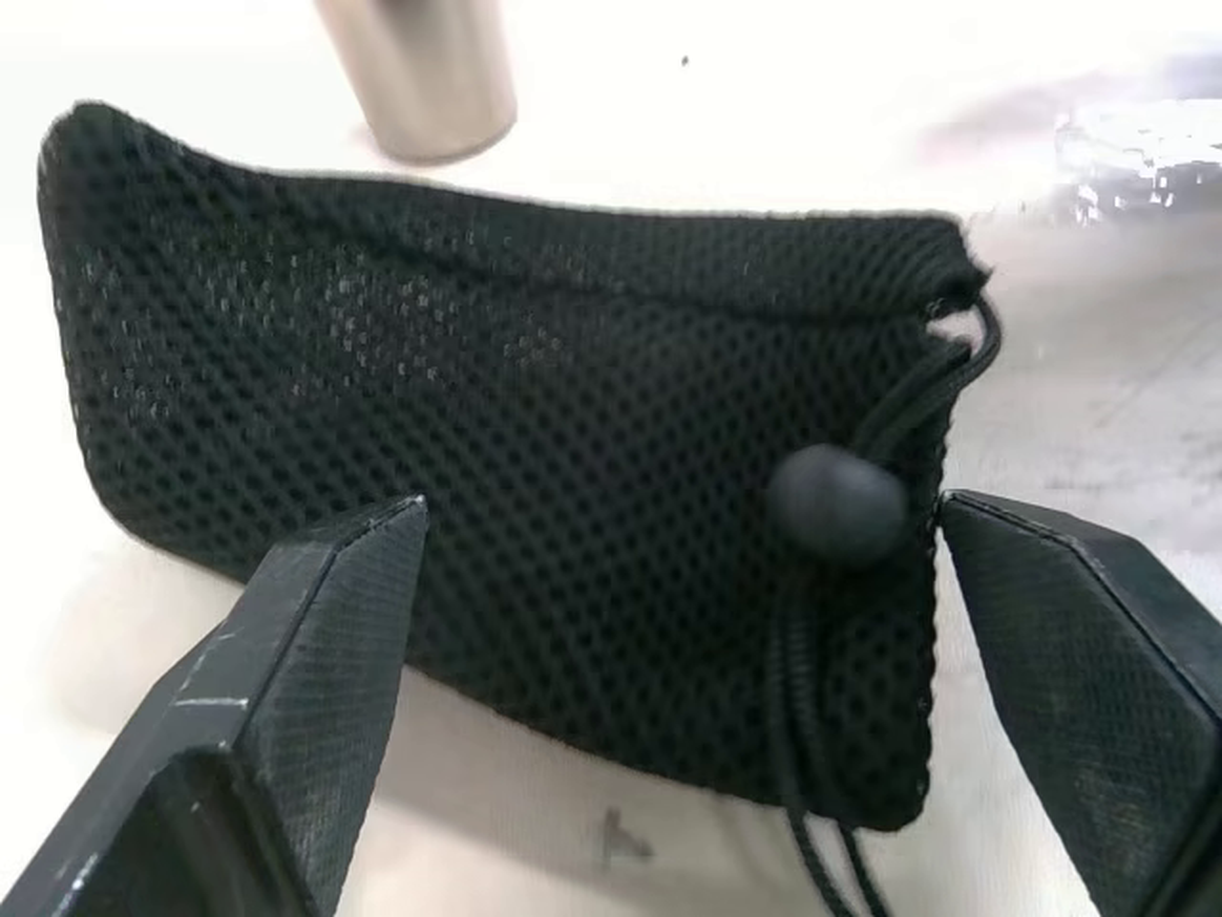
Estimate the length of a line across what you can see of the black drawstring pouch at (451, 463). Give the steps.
Real span ~ 13.0 cm
Edge pixels: (75, 413), (932, 527)
Span in the image = sqrt((932 - 75)**2 + (527 - 413)**2) = 865 px
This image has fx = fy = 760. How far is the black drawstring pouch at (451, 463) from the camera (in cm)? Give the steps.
Distance from the camera = focal length * real span / span in the image = 760 * 13.0 / 865 = 11.4 cm
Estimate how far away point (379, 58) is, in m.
0.181
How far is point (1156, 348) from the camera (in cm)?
13.5
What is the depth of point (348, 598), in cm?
7.3
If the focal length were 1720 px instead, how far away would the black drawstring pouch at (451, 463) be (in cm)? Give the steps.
Distance from the camera = focal length * real span / span in the image = 1720 * 13.0 / 865 = 25.8 cm
